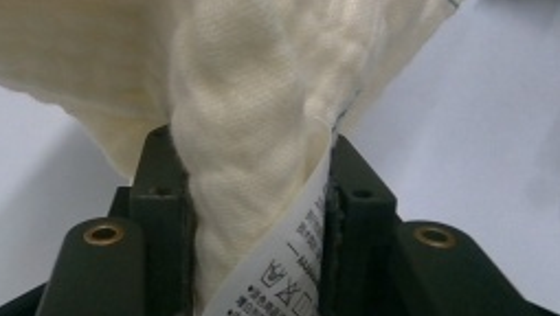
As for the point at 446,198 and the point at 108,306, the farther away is the point at 446,198.
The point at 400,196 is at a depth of 17.5 cm.
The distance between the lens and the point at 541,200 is 18.6 cm.
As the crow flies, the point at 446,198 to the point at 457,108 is 3.8 cm.
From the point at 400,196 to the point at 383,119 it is 3.0 cm.
